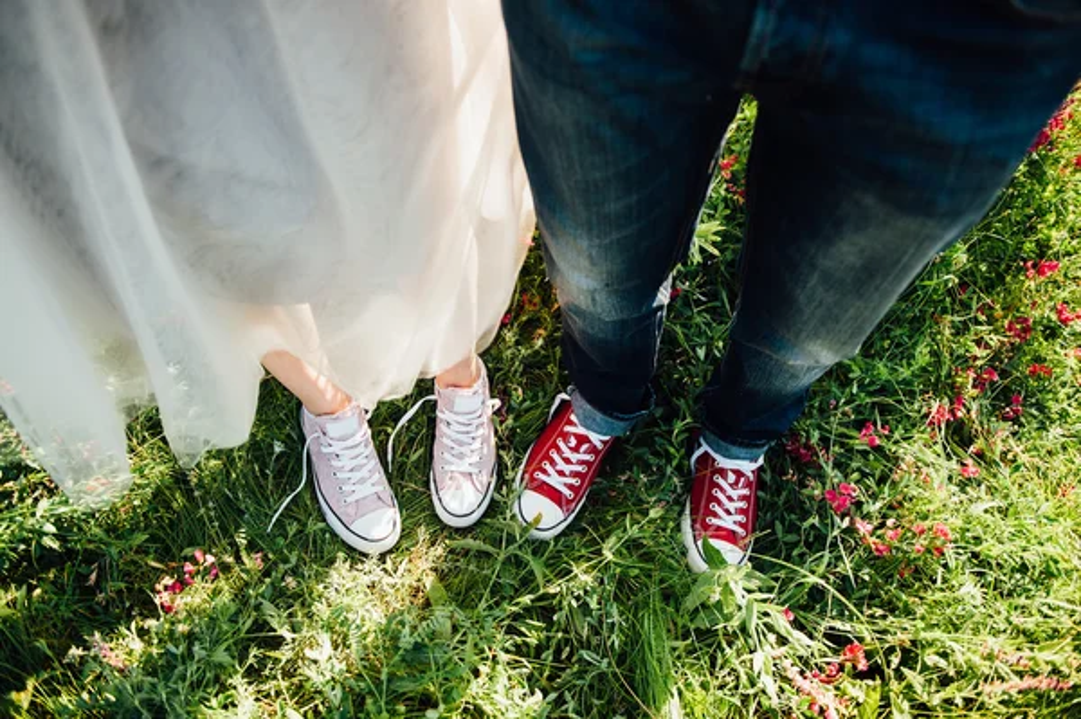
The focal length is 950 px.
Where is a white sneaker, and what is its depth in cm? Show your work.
Pixel: (350, 480)
Endpoints: (323, 415), (379, 552)
Apparent size = sqrt((379 - 323)^2 + (552 - 415)^2) = 148 px
Actual size: about 20.6 cm
Distance from the camera = focal length * actual size / apparent size = 950 * 20.6 / 148 = 132.2 cm
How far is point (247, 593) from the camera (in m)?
1.290
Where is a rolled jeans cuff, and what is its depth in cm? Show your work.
Pixel: (606, 418)
Endpoints: (575, 411), (647, 413)
Apparent size = sqrt((647 - 575)^2 + (413 - 411)^2) = 72 px
Actual size: about 9.8 cm
Distance from the camera = focal length * actual size / apparent size = 950 * 9.8 / 72 = 129.3 cm
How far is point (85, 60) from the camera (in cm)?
75.9
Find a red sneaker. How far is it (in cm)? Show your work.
Pixel: (559, 471)
Endpoints: (535, 537), (570, 399)
Apparent size = sqrt((570 - 535)^2 + (537 - 399)^2) = 142 px
Actual size: about 20.0 cm
Distance from the camera = focal length * actual size / apparent size = 950 * 20.0 / 142 = 133.8 cm
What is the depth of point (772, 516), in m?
1.363
